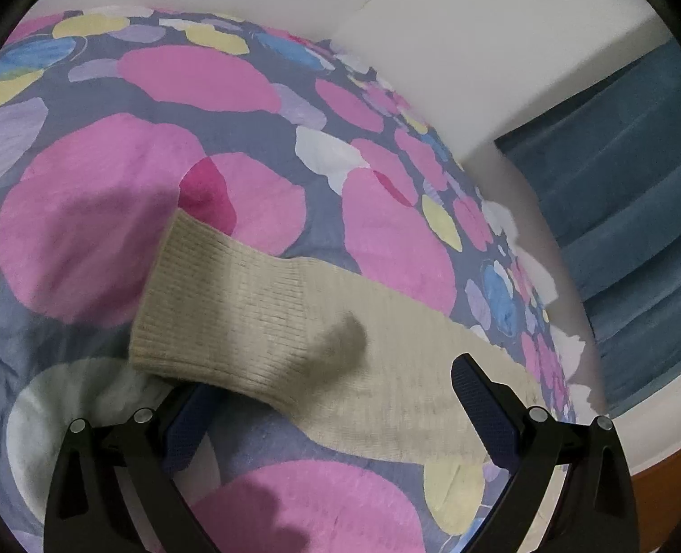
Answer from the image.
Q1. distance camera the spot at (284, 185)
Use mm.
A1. 179 millimetres.

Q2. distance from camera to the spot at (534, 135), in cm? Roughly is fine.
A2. 51 centimetres.

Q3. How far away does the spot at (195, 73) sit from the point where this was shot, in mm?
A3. 172 millimetres.

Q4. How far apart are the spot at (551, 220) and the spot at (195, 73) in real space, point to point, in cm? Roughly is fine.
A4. 80 centimetres.

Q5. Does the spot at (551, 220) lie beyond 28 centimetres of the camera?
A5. Yes.

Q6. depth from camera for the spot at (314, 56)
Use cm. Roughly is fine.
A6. 42 centimetres.

